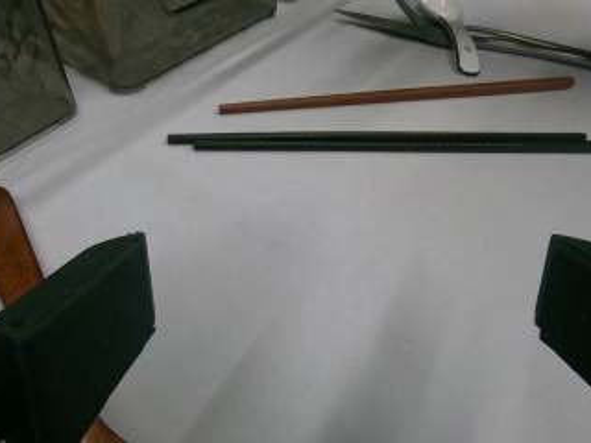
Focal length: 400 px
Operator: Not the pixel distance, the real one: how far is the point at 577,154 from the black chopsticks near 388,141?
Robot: 4.6 inches
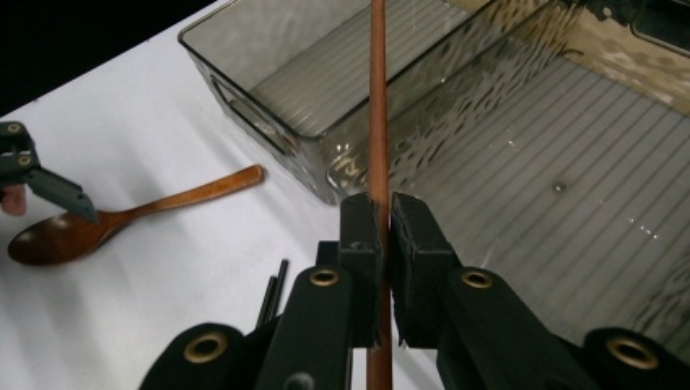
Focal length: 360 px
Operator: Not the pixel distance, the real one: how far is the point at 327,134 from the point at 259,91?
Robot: 6.4 inches
